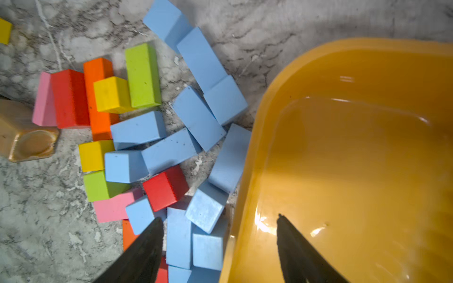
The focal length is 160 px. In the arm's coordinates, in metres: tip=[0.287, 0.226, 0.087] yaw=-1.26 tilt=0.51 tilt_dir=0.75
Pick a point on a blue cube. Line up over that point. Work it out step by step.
Blue cube: at (205, 208)
Where the gripper would land: (236, 192)
Error right in the picture ~ -0.027 m
Error up in the picture ~ -0.012 m
Picture right, in the arm's axes = (cos(yaw), sin(yaw)) = (cos(-1.26), sin(-1.26)) = (0.306, -0.952)
Picture up, in the arm's axes = (-sin(yaw), cos(yaw)) = (0.952, 0.306)
Move = error right * picture right + error up * picture up = -0.027 * (0.306, -0.952) + (-0.012) * (0.952, 0.306) = (-0.020, 0.022) m
New position = tip + move = (0.287, 0.226) + (-0.020, 0.022) = (0.267, 0.248) m
Length of the move = sqrt((-0.020)**2 + 0.022**2) = 0.030 m
Lined up to begin with (within 0.02 m)? 0.030 >= 0.02, so no
